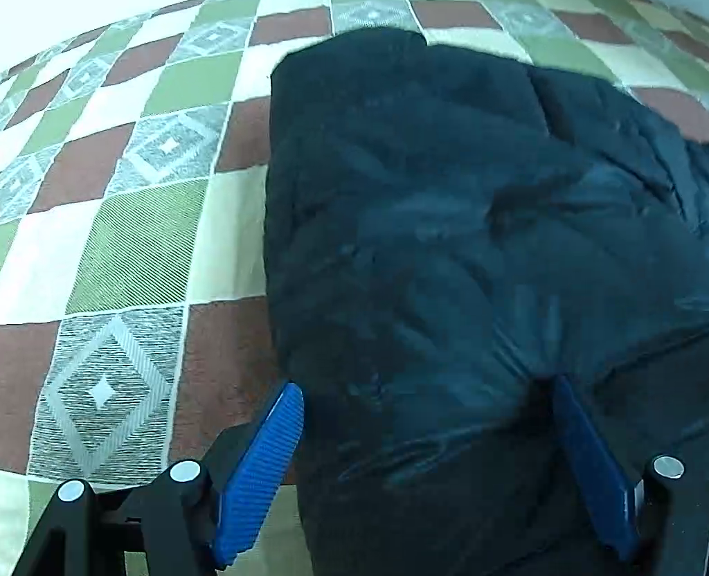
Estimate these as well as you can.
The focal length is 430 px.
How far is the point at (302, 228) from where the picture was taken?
0.154 m.
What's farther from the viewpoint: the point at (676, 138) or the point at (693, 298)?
The point at (676, 138).
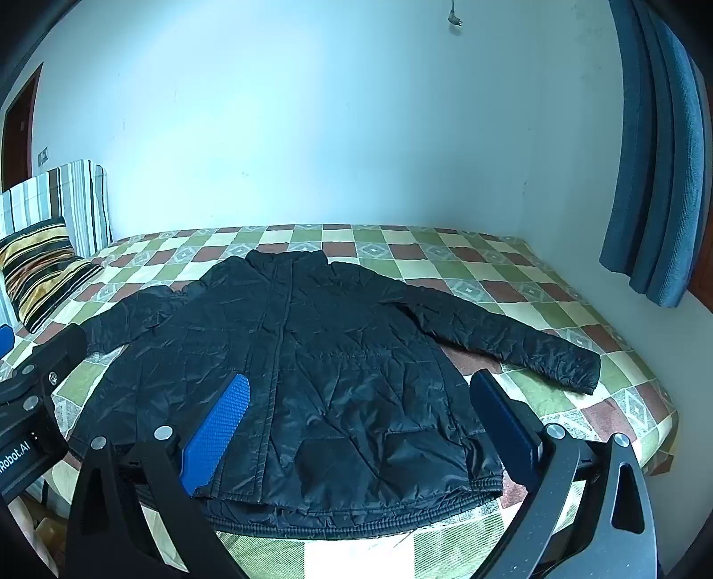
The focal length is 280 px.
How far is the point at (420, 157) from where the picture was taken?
0.871 m.
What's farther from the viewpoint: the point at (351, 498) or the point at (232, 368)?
The point at (232, 368).
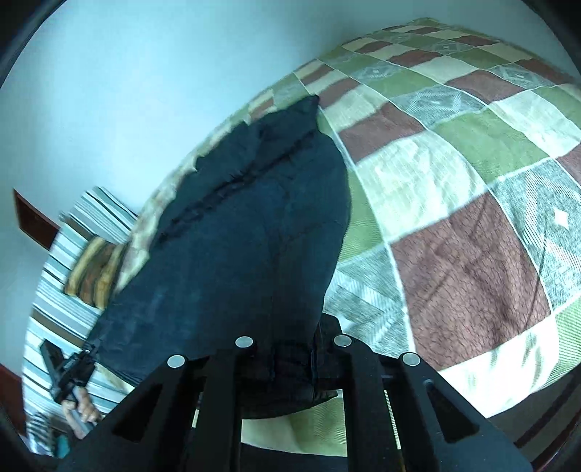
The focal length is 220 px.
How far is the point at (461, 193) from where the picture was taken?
0.140 m.
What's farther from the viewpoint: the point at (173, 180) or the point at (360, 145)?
The point at (173, 180).
